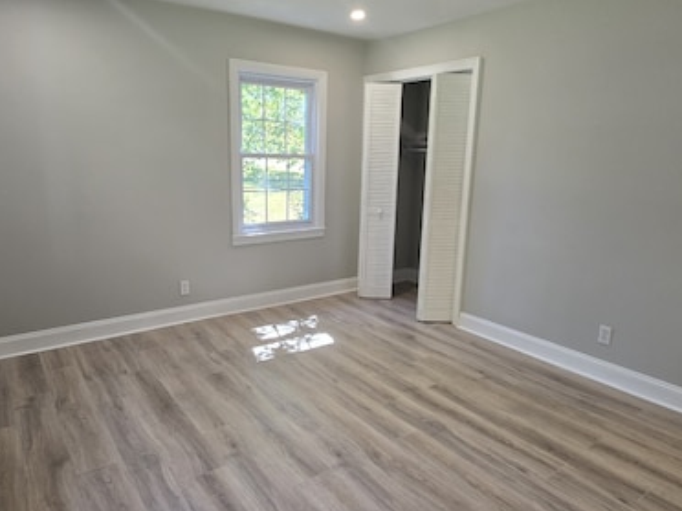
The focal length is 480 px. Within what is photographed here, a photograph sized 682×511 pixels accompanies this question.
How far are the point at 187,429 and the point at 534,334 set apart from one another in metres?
2.50

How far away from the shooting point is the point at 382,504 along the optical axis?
201 centimetres

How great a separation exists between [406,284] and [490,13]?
2.92 m

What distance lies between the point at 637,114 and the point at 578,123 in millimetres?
358

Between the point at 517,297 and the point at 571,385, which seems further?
the point at 517,297

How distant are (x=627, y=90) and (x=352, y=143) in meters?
2.46

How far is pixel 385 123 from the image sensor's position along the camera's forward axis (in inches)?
182

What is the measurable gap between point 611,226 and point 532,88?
3.64ft

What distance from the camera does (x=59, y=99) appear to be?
3.29m

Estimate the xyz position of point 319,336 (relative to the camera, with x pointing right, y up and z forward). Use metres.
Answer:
(-0.17, -0.65, 3.86)

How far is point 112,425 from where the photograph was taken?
253 centimetres

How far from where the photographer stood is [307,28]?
4.28 metres

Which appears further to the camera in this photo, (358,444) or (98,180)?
(98,180)

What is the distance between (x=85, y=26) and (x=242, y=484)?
10.2ft

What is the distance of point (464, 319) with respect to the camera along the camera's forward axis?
4.09m

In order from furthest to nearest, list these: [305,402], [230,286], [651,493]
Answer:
[230,286] → [305,402] → [651,493]

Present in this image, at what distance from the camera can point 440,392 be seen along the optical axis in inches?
117

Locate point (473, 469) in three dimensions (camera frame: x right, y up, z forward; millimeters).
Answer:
(626, -1015, 2258)

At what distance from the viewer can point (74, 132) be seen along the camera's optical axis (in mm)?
3366

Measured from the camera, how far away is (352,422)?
2633mm

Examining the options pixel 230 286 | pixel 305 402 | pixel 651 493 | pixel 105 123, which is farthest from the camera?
pixel 230 286

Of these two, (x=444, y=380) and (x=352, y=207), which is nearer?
(x=444, y=380)

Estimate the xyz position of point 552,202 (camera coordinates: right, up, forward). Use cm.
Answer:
(148, 37, 339)
